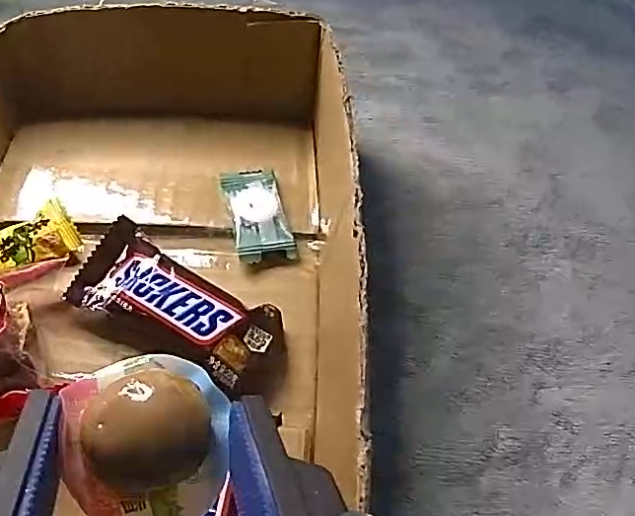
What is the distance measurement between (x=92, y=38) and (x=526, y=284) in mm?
234

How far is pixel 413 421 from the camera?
22.5 centimetres

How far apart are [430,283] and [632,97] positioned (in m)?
0.232

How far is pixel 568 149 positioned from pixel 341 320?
205 mm

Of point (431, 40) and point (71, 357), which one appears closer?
point (71, 357)

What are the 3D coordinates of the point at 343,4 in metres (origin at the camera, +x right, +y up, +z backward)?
(0.025, 0.168, -0.387)

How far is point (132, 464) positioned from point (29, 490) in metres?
0.027

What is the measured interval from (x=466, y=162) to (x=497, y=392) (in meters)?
0.124

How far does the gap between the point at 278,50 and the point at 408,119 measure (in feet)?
0.279

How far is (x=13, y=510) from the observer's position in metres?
0.076

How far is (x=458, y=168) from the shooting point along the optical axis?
30.5 centimetres

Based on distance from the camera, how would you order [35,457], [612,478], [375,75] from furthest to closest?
[375,75]
[612,478]
[35,457]

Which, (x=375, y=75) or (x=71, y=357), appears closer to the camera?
(x=71, y=357)

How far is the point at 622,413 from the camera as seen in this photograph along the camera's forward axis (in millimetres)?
235

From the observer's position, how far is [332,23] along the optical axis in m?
0.372

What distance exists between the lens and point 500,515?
0.677 ft

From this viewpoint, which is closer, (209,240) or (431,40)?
(209,240)

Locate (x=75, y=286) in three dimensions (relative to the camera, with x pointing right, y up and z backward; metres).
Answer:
(-0.095, -0.011, -0.225)

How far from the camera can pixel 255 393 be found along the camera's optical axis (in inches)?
8.67

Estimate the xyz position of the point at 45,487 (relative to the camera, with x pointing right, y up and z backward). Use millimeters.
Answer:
(-44, -40, -90)

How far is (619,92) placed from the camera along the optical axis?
1.205 ft

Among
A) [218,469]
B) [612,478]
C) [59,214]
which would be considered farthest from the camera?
[59,214]

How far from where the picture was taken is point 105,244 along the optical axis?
23.3cm
